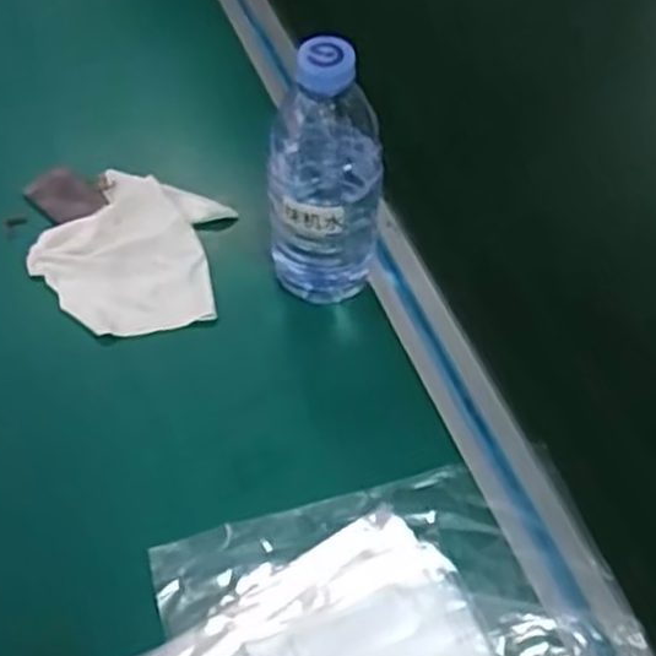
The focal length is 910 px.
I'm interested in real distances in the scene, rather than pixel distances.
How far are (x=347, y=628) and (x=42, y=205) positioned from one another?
0.369 meters

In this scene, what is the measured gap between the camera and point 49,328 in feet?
2.038

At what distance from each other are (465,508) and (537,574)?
0.178 feet

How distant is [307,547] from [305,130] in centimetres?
24.1

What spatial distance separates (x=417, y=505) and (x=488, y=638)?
0.083 meters

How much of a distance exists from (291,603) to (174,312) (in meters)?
0.211

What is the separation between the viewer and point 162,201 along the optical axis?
2.154ft

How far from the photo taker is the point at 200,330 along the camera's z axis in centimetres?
62.6

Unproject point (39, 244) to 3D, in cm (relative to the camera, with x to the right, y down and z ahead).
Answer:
(-20.2, -5.9, 63.5)

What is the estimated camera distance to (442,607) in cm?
51.3

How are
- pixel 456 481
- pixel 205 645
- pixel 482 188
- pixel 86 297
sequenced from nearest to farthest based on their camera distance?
pixel 205 645
pixel 456 481
pixel 86 297
pixel 482 188

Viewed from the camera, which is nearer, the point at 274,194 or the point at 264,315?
the point at 274,194

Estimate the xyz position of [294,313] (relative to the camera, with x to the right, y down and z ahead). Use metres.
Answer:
(-0.023, -0.010, 0.636)

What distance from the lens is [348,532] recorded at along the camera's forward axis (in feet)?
1.751

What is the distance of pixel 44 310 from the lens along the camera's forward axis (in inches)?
24.75

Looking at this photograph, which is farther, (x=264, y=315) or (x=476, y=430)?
(x=264, y=315)

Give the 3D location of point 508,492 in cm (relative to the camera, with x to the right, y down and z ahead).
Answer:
(10.7, 9.8, 55.3)

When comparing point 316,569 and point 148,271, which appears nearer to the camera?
point 316,569

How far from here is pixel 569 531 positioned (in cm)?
54.1

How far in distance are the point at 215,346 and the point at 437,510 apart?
18.7cm

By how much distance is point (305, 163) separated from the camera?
1.771ft

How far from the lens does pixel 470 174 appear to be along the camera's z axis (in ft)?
7.072

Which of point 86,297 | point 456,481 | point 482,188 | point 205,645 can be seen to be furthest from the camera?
point 482,188
